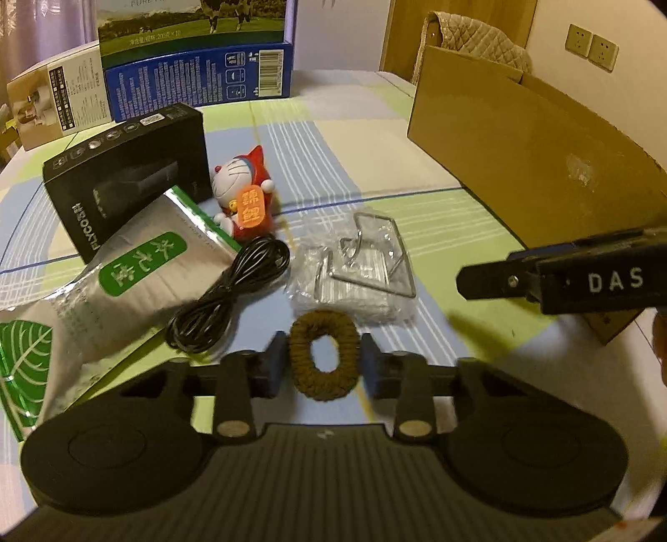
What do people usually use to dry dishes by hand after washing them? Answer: A tea towel
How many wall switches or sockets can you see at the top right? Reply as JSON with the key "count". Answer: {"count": 2}
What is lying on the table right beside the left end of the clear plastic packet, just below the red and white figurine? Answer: A coiled black cable
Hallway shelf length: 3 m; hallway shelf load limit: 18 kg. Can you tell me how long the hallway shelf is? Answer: The hallway shelf is 3 m long.
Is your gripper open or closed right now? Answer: Closed on a ring
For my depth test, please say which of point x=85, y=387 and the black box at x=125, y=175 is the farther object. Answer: That would be the black box at x=125, y=175.
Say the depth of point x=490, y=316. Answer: 19.7 centimeters, roughly.
